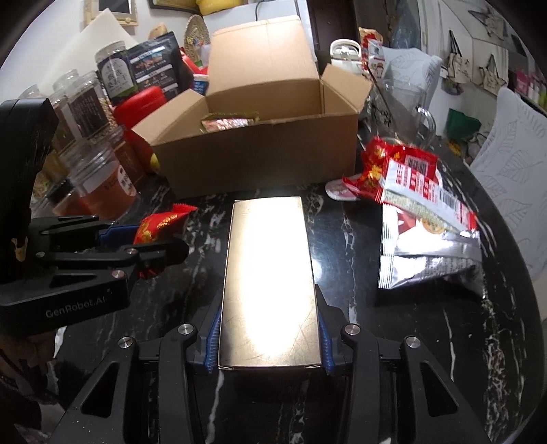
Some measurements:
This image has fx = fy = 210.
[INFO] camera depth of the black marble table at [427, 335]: 113 mm.
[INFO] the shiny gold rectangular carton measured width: 47 mm.
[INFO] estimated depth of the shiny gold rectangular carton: 108 mm.
